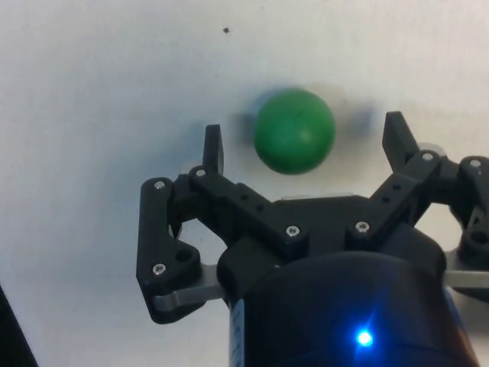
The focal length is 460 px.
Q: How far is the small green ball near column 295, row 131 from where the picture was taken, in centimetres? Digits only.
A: 22.5
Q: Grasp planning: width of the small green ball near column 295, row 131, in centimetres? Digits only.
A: 4.4
